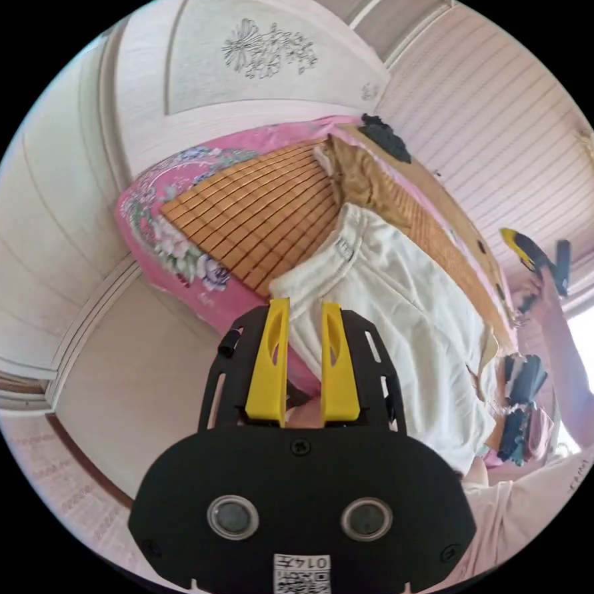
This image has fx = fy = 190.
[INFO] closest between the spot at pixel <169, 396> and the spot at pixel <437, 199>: The spot at pixel <169, 396>.
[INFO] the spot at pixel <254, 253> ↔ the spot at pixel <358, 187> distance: 35 centimeters.
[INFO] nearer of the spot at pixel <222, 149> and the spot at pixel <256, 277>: The spot at pixel <256, 277>.
